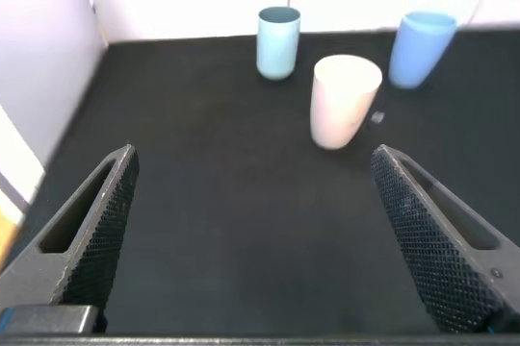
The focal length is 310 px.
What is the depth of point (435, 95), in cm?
49.7
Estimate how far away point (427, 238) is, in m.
0.091
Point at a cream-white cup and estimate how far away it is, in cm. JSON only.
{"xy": [342, 99], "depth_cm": 35.6}
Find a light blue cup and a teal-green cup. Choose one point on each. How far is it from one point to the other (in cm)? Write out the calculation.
Light blue cup: pixel (421, 48), depth ≈ 45.2 cm
Teal-green cup: pixel (277, 42), depth ≈ 49.2 cm
Difference across the image ≈ 20.6 cm
Depth difference = 49.2 − 45.2 = 4.0 cm
Straight-line distance = √(difference across the image² + depth difference²) = √(20.6² + 4.0²) = 21.0 cm
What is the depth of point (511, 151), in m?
0.410
